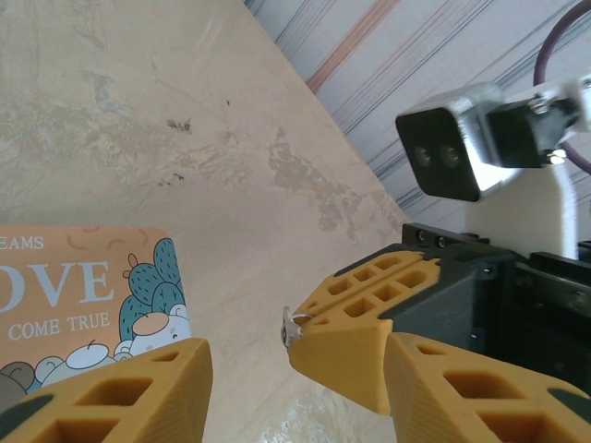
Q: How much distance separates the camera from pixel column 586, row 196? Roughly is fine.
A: roughly 55 centimetres
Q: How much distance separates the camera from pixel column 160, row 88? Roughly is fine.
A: roughly 43 centimetres
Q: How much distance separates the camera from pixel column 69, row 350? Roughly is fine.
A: roughly 19 centimetres
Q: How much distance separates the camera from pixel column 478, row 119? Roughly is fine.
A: roughly 13 centimetres
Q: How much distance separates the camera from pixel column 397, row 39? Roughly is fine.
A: roughly 61 centimetres
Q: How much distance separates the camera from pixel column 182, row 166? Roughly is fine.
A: roughly 39 centimetres
